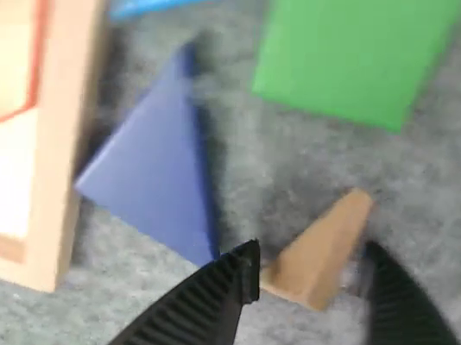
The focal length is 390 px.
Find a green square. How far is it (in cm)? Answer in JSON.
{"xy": [358, 48], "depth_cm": 7.5}
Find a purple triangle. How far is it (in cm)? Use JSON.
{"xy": [156, 174], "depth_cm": 9.7}
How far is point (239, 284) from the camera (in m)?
0.107
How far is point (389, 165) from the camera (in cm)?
9.8
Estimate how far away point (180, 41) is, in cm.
8.7
